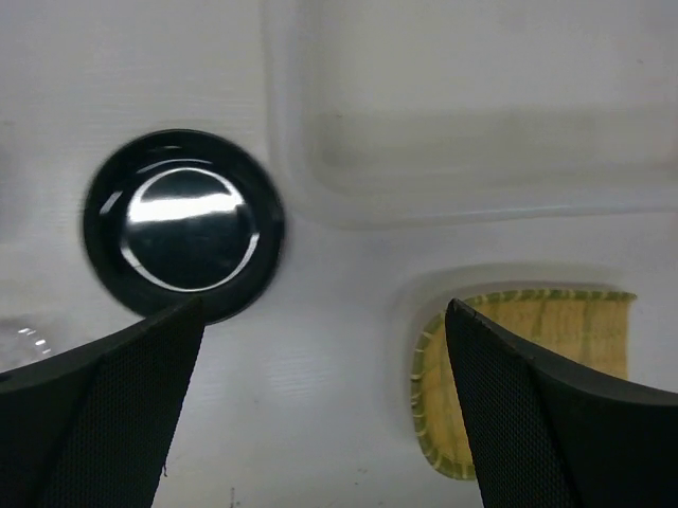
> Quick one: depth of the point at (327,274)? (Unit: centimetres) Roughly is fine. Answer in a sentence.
The camera's distance to the point at (327,274) comes out to 35 cm.
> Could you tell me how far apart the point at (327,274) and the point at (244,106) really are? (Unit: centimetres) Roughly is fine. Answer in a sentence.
The estimated distance from the point at (244,106) to the point at (327,274) is 15 cm.
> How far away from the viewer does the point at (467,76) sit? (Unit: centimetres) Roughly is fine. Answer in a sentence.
From the lens, the point at (467,76) is about 34 cm away.
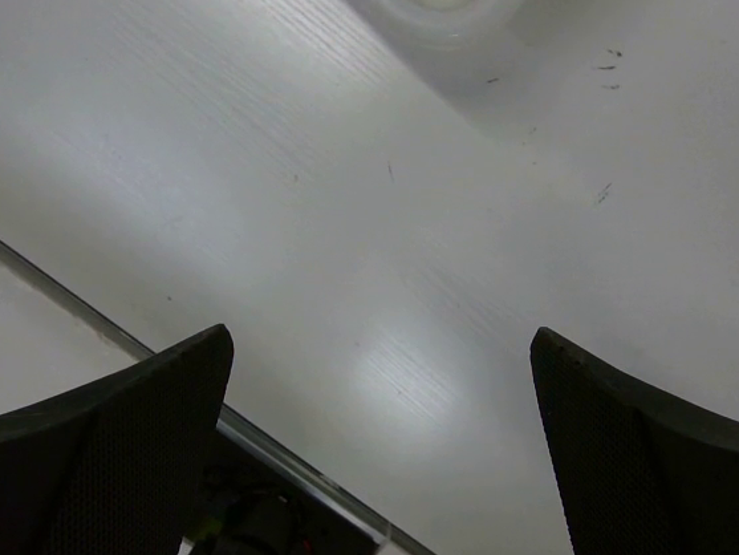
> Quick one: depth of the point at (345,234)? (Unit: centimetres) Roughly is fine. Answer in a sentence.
The camera's distance to the point at (345,234) comes out to 41 cm.
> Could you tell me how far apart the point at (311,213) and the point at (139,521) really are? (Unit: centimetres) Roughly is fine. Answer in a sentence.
The estimated distance from the point at (139,521) to the point at (311,213) is 32 cm.
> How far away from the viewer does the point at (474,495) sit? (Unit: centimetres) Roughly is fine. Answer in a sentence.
From the lens, the point at (474,495) is about 46 cm away.
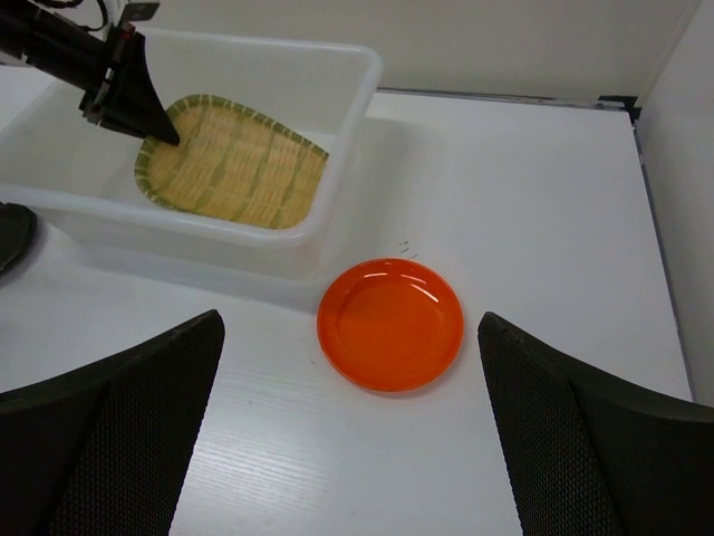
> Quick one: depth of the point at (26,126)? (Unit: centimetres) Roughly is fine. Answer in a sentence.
The camera's distance to the point at (26,126) comes out to 49 cm.
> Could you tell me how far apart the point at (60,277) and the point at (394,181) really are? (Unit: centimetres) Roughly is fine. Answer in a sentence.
The estimated distance from the point at (394,181) to the point at (60,277) is 43 cm.
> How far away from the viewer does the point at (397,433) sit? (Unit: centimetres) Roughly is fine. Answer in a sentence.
From the lens, the point at (397,433) is about 40 cm away.
